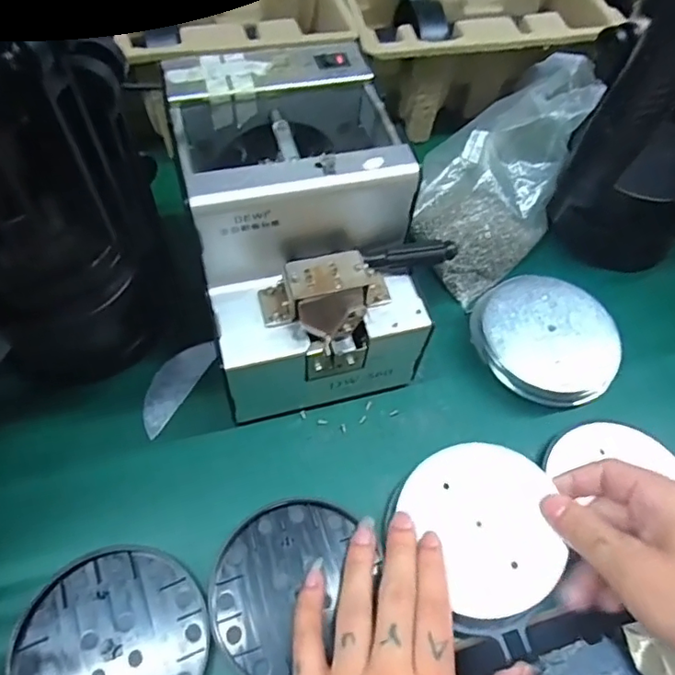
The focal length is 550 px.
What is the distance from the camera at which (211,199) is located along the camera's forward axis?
274 millimetres

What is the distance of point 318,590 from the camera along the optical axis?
0.982ft

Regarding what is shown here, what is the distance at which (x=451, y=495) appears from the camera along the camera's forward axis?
12.99 inches

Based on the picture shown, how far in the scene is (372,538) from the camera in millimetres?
318

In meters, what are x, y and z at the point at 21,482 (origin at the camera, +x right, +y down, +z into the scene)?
(-0.194, 0.089, 0.340)

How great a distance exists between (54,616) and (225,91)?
30.5cm

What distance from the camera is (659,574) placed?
0.835 feet

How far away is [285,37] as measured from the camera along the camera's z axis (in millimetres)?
439

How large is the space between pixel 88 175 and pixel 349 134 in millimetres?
185

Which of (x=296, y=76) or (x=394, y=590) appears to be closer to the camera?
(x=394, y=590)

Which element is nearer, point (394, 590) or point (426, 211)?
point (394, 590)

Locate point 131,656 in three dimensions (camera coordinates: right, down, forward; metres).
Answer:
(-0.108, 0.167, 0.290)

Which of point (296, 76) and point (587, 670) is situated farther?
point (587, 670)

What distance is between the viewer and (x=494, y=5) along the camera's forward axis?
52.8 cm

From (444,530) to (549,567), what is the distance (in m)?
0.059

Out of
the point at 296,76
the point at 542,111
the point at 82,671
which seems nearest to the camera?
the point at 82,671

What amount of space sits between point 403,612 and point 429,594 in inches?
0.68

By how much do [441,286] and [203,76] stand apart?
0.226m

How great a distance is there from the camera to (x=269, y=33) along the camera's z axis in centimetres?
44.2

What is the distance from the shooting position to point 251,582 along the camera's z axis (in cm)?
31.6

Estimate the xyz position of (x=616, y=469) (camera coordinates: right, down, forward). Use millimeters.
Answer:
(151, 72, 300)

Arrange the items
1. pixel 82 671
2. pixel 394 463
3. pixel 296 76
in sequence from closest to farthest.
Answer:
pixel 82 671, pixel 296 76, pixel 394 463

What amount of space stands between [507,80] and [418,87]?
0.100 metres
